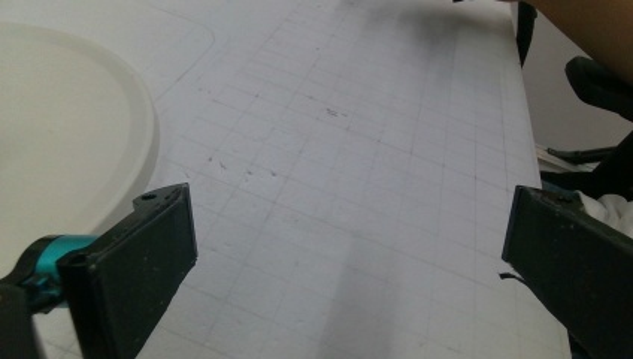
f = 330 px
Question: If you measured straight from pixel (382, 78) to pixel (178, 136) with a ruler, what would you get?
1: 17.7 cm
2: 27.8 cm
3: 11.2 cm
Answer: 1: 17.7 cm

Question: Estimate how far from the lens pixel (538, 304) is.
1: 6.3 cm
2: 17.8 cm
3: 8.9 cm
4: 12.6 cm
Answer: 2: 17.8 cm

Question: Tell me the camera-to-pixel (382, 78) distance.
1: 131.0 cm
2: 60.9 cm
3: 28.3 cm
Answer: 3: 28.3 cm

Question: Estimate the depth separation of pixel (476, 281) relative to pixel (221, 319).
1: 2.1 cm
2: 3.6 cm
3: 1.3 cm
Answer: 2: 3.6 cm

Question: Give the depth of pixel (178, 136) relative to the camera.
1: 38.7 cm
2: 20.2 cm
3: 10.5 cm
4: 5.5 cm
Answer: 2: 20.2 cm

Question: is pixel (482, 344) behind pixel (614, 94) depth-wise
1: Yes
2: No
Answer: 2: No

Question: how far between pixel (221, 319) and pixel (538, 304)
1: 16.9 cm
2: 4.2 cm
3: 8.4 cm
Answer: 1: 16.9 cm

